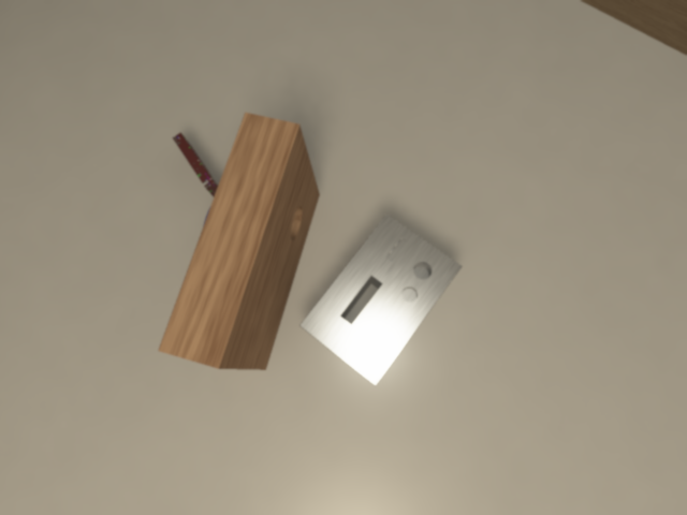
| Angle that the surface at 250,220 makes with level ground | 0 degrees |
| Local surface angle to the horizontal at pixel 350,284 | 0 degrees |
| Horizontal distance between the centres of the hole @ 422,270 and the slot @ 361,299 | 2in |
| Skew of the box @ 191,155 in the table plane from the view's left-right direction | 55 degrees |
